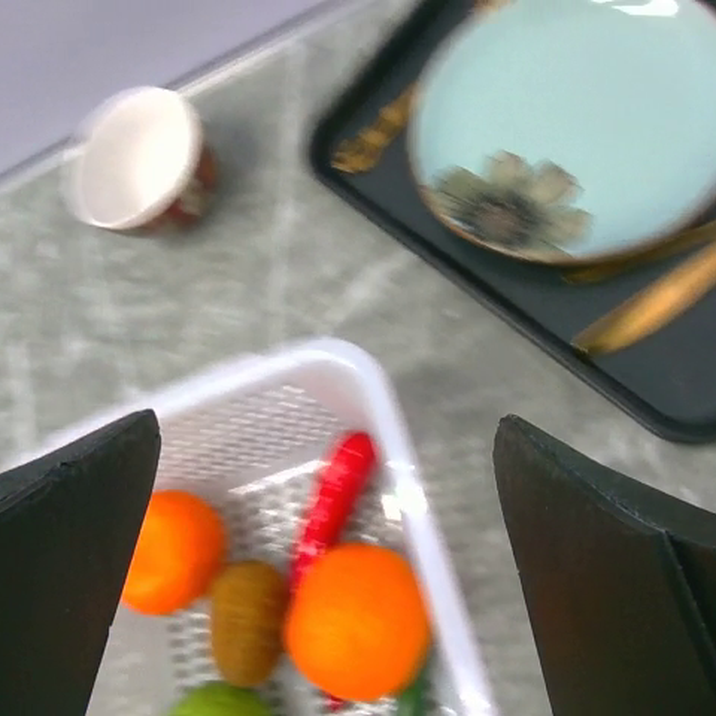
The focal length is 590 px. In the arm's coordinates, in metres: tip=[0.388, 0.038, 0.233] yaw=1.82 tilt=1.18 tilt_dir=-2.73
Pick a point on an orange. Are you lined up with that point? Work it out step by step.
Orange: pixel (179, 548)
Going straight down, the gripper lands at: (475, 481)
Offset right in the picture ≈ -0.165 m
Offset up in the picture ≈ -0.039 m
Picture right, in the arm's axes = (cos(yaw), sin(yaw)) = (cos(1.82), sin(1.82)) = (-0.247, 0.969)
Picture up, in the arm's axes = (-sin(yaw), cos(yaw)) = (-0.969, -0.247)
Move = offset right × picture right + offset up × picture up = -0.165 × (-0.247, 0.969) + (-0.039) × (-0.969, -0.247) = (0.079, -0.150) m
Goal = tip + move = (0.388, 0.038) + (0.079, -0.150) = (0.467, -0.112) m
Distance to move = √(0.079² + (-0.150)²) = 0.170 m
Lined up (within 0.02 m)? 0.170 ≥ 0.02, so no
